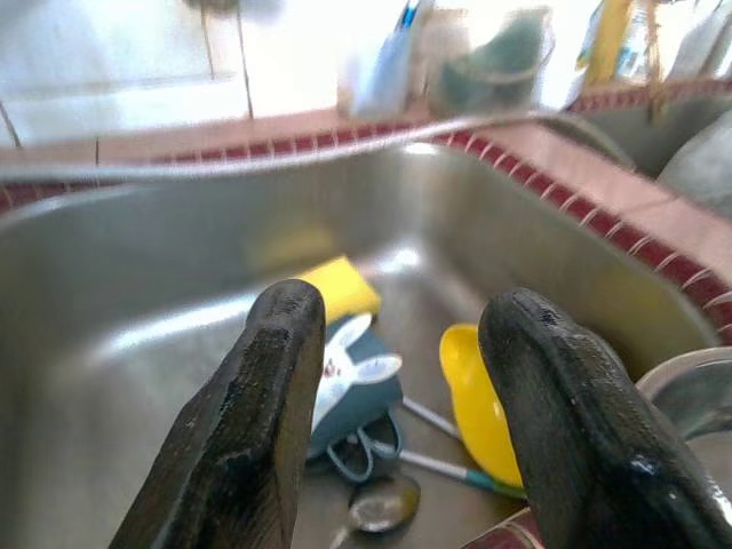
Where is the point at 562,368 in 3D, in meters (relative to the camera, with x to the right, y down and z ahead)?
(0.029, 0.015, 0.070)

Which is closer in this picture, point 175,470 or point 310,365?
point 175,470

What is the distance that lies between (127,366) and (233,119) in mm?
233

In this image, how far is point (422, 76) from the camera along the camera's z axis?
1.363 ft

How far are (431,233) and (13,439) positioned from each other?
35.7 cm

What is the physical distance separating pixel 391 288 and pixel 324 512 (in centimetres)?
21.7

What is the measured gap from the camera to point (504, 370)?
0.304 ft

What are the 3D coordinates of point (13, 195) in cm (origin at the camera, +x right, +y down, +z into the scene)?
(-23.8, -5.2, 30.6)

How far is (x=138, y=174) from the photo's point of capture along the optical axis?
32.7 centimetres

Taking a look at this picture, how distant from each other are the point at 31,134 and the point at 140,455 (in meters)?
0.261

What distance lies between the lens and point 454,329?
1.134ft

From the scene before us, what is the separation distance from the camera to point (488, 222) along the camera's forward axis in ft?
1.303

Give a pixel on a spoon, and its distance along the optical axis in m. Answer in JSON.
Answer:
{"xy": [382, 503], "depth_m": 0.304}

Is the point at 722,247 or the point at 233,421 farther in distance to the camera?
the point at 722,247

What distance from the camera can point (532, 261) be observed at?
0.363m

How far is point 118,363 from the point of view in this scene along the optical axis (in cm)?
36.8

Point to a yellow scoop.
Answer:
[479, 395]

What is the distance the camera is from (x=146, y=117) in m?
0.388
